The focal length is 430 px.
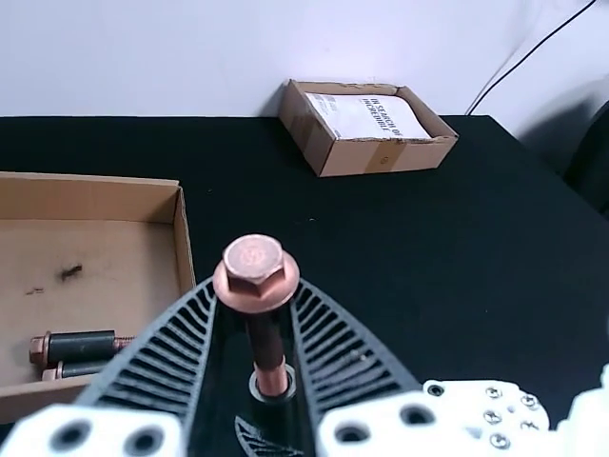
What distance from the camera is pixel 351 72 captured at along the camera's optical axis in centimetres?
64.3

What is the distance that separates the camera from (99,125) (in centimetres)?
51.6

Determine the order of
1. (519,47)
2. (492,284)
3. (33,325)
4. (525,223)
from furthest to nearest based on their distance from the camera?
(519,47)
(525,223)
(492,284)
(33,325)

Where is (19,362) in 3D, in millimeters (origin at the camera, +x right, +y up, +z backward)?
(-216, -100, -326)

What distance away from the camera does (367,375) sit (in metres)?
0.084

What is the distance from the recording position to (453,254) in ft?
1.756

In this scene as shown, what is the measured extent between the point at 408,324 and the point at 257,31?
0.397 meters

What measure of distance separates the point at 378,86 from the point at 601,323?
0.442 meters

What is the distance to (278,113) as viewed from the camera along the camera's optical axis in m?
0.644

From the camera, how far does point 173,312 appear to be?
0.104 metres

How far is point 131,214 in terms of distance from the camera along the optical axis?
426mm

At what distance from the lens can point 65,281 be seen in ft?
1.228

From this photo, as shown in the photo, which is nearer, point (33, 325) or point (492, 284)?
point (33, 325)

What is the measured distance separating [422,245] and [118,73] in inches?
16.62

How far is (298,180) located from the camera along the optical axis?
0.548m

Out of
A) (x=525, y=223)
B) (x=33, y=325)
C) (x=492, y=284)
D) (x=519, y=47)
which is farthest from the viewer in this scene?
(x=519, y=47)

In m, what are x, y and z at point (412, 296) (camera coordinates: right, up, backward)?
(0.121, -0.074, -0.477)

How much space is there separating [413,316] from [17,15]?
51.5 centimetres

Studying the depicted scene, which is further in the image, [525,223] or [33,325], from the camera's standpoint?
[525,223]

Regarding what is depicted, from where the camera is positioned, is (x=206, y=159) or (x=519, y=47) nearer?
(x=206, y=159)

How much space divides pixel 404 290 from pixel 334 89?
321 millimetres

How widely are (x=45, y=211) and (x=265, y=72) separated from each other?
1.093 feet

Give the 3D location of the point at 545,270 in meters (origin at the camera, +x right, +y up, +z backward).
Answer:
(0.315, -0.054, -0.562)
